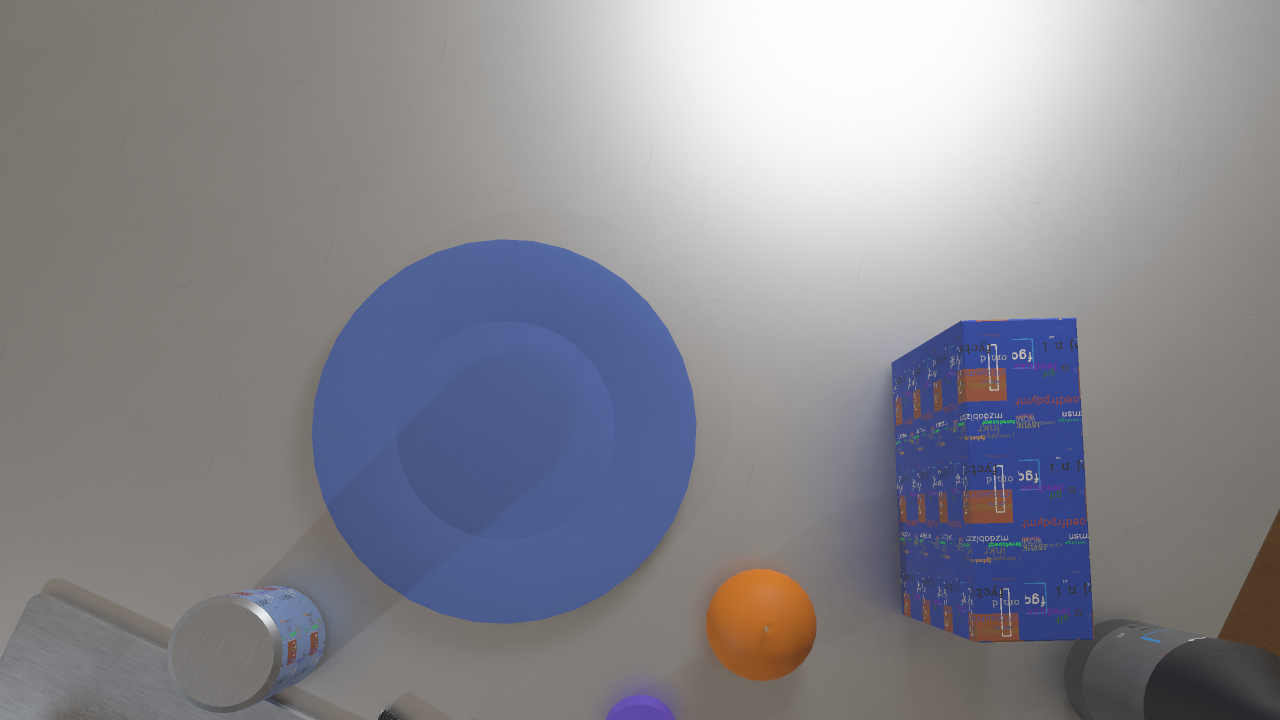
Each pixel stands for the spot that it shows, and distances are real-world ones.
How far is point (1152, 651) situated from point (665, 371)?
13.38 inches

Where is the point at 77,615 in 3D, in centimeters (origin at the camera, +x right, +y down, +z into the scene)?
(-36.1, 16.4, 93.9)

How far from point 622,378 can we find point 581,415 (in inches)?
1.43

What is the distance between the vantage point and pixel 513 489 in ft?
3.135

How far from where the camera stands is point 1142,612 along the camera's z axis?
95.1 centimetres

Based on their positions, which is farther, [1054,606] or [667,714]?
[667,714]

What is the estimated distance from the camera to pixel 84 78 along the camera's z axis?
0.989m

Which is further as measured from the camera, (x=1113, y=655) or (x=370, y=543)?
(x=370, y=543)

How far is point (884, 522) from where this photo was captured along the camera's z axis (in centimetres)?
95.7

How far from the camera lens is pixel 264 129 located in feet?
3.232

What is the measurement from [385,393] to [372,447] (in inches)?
1.43

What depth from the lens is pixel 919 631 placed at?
950mm

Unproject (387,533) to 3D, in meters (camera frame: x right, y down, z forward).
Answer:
(-0.163, 0.112, 0.945)

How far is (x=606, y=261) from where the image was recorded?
38.41 inches

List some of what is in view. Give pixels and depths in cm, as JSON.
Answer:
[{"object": "box", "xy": [994, 482], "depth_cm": 74.8}]

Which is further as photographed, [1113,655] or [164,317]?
[164,317]

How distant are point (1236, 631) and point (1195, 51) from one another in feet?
3.283

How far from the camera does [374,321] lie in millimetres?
958
